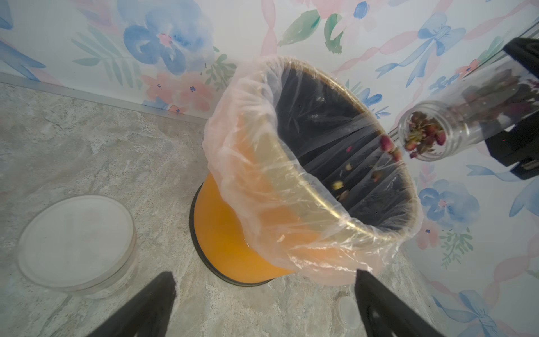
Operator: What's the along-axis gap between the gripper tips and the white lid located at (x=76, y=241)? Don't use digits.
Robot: Four centimetres
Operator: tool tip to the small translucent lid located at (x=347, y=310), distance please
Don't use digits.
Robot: Forty-two centimetres
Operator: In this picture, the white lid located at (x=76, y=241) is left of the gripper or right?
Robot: Left
